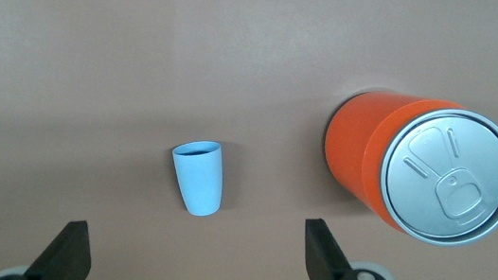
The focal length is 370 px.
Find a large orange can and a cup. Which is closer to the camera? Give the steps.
Large orange can: at (433, 166), depth ≈ 42.9 cm
Cup: at (197, 159), depth ≈ 56.9 cm
Compare the depths: 42.9 < 56.9
Answer: large orange can
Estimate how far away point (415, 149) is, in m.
0.427
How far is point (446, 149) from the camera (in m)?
0.427
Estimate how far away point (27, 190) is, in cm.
63.6
